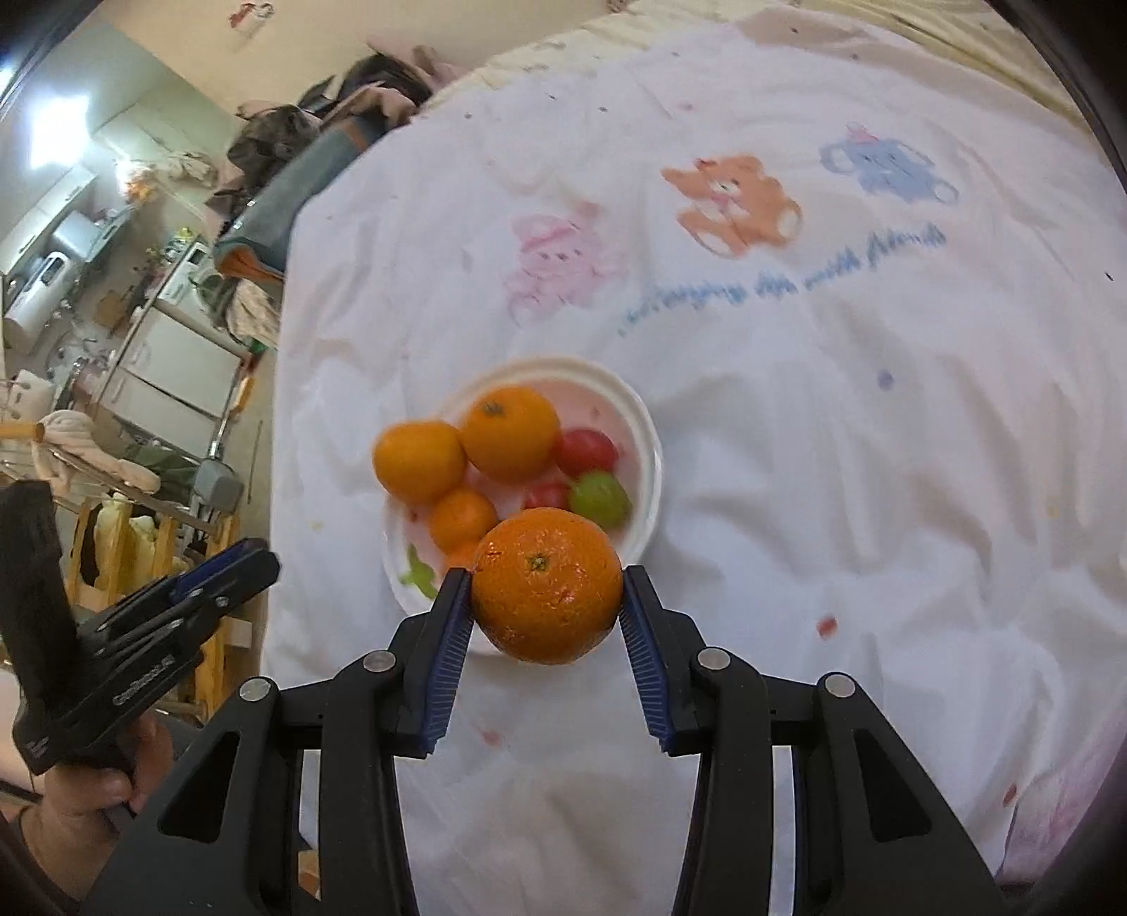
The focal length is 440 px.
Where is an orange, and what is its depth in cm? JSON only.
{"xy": [546, 584], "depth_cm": 10.6}
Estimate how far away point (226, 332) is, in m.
0.723
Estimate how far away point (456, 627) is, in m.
0.097
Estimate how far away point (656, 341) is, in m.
0.261
